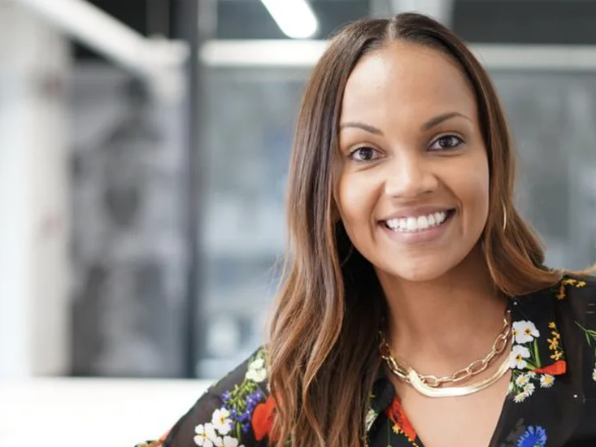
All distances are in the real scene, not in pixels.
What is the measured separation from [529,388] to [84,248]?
4195mm

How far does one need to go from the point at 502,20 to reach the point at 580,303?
2.73 m

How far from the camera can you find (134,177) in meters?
5.08

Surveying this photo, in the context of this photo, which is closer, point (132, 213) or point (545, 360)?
point (545, 360)

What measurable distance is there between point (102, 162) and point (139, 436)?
3787mm

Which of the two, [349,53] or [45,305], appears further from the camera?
[45,305]

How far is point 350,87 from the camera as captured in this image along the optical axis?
131 centimetres

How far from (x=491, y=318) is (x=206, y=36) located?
3049 mm

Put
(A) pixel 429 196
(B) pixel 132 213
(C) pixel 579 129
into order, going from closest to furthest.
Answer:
(A) pixel 429 196, (C) pixel 579 129, (B) pixel 132 213

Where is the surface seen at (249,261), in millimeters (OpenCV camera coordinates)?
(-215, 167, 4204)

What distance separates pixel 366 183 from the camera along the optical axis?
4.27ft

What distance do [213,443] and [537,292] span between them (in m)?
0.54

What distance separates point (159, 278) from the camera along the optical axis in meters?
5.11

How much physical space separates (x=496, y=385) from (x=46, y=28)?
14.1 ft

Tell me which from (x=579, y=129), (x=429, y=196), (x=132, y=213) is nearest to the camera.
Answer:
(x=429, y=196)

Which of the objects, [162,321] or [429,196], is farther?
[162,321]

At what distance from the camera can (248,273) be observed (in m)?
4.22

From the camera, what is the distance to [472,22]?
12.8ft

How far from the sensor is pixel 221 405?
147 centimetres

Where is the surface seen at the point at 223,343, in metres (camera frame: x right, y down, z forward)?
(-0.34, 0.54, 4.31)

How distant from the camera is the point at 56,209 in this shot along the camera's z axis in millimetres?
5218

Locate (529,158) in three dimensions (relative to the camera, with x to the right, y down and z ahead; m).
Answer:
(0.94, -0.27, 3.84)

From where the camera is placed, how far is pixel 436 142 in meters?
1.29
